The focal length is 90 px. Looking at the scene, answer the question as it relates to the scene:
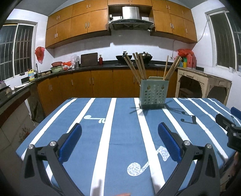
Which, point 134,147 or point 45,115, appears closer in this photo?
point 134,147

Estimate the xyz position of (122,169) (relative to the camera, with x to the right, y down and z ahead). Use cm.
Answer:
(0.6, 16.8, 17.2)

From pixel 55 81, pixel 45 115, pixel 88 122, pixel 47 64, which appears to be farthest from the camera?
pixel 47 64

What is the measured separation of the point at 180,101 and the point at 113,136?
0.46 metres

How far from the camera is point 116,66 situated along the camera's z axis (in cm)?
146.8

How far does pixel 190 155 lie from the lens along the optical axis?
0.05 m

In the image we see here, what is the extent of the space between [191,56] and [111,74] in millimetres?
1795

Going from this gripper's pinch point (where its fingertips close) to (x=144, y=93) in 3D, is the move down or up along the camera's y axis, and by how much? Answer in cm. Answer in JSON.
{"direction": "up", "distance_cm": 5.5}

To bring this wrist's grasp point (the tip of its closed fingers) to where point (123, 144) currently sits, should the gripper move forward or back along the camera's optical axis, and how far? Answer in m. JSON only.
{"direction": "forward", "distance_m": 0.115}

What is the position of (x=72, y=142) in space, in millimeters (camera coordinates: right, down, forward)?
(-53, 49, 83)

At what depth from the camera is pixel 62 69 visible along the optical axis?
1.86m

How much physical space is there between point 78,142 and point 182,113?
0.46 meters

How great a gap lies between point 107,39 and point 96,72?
3.050ft

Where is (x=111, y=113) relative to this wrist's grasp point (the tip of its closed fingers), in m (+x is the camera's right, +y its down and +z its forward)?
(-0.039, 0.032, 0.282)

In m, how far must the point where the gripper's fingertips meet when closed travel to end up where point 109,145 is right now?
0.16

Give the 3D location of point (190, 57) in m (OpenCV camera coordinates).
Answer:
(1.541, -0.901, 1.443)

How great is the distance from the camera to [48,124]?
30.4 cm

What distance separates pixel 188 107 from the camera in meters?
0.43

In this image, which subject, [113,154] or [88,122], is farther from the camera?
[88,122]

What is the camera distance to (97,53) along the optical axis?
1885 mm

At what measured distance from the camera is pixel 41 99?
112.1 cm

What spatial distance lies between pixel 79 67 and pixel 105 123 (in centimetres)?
199.9

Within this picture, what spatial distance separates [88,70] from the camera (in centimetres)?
150.8

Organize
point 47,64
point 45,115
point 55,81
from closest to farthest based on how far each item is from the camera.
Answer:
point 45,115 → point 55,81 → point 47,64

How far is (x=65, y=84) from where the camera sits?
1613mm

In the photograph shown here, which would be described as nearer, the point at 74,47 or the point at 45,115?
the point at 45,115

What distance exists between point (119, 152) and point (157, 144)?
0.372 ft
